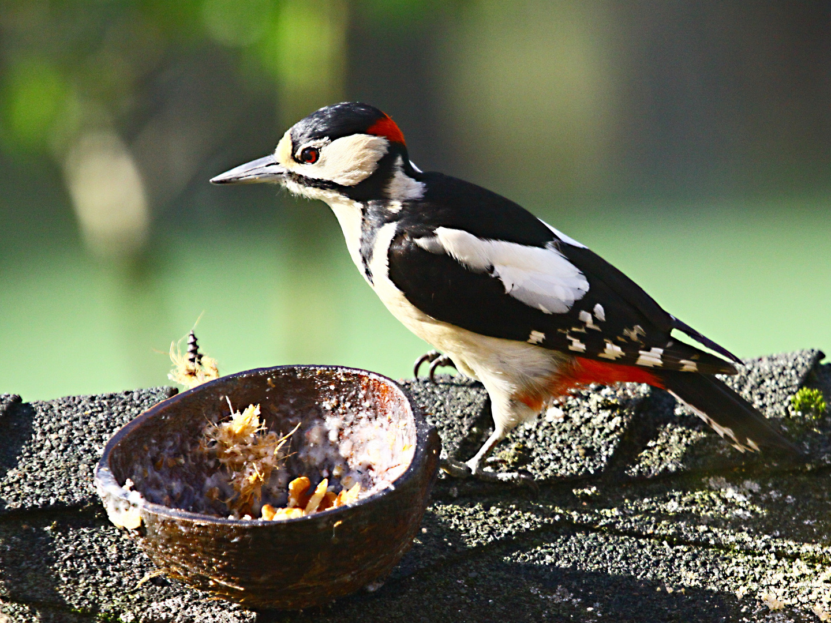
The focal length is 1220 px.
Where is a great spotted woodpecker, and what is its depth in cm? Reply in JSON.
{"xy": [494, 281], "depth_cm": 45.7}
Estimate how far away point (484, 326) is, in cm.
46.0
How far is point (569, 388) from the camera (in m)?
0.49
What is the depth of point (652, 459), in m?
0.46
